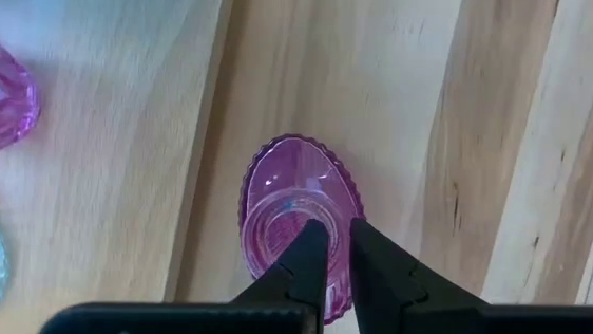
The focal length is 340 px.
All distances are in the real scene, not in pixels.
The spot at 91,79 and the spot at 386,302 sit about 0.15m from each other.
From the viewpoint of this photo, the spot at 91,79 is 0.15m away.
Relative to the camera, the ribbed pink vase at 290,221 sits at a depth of 0.12m.
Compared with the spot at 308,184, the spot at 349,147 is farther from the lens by 0.05m.
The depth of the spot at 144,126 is 0.15m.
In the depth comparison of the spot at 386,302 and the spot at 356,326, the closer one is the spot at 386,302.
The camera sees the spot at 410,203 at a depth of 0.18m.
